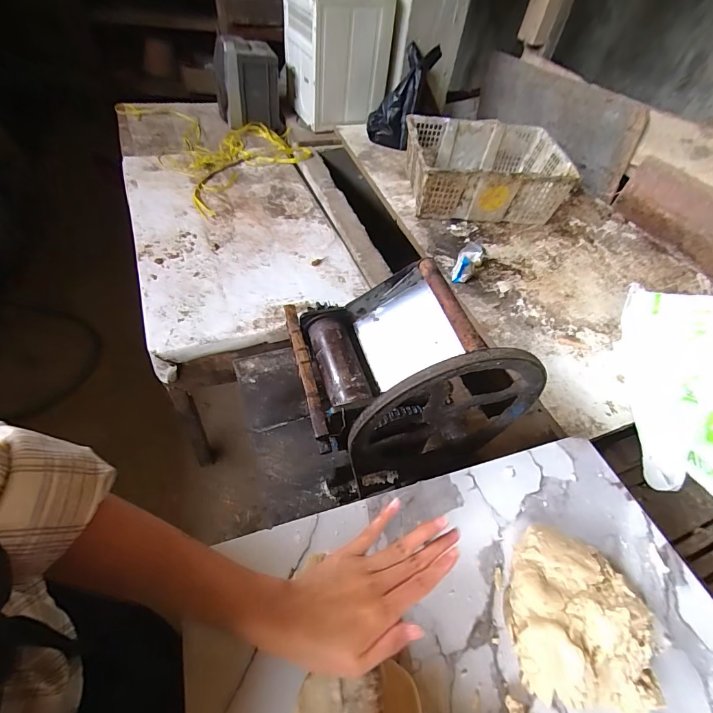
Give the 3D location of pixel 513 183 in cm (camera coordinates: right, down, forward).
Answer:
(45.3, -49.9, 110.4)

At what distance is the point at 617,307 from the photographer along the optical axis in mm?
1001

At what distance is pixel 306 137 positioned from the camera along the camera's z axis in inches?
59.26

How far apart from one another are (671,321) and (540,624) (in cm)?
75.5

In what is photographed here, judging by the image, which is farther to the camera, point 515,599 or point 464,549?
point 464,549

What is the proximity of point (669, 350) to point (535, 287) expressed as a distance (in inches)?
13.37

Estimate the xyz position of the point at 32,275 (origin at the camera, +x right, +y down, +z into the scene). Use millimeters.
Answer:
(-1374, -342, 1626)

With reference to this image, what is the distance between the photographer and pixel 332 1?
124.1 cm

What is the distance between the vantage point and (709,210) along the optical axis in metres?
1.132

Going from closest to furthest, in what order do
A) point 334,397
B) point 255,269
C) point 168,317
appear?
point 334,397, point 168,317, point 255,269

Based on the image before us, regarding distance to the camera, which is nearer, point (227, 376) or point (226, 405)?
point (227, 376)

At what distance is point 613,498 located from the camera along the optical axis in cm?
44.9

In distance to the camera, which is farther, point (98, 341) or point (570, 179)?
point (98, 341)

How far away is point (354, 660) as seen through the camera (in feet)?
0.926

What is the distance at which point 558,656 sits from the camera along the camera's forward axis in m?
0.298

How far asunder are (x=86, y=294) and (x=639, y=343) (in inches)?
78.59

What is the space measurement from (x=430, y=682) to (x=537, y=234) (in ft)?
3.950

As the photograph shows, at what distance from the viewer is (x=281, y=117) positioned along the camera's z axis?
5.512ft

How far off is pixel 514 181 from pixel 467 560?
1.060 meters

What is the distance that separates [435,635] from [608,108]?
1574mm

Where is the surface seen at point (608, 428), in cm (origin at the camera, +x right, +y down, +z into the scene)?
(50.2, 14.4, 76.4)

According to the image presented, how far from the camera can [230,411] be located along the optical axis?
143.0 cm

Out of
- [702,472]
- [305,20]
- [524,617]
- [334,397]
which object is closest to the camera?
[524,617]
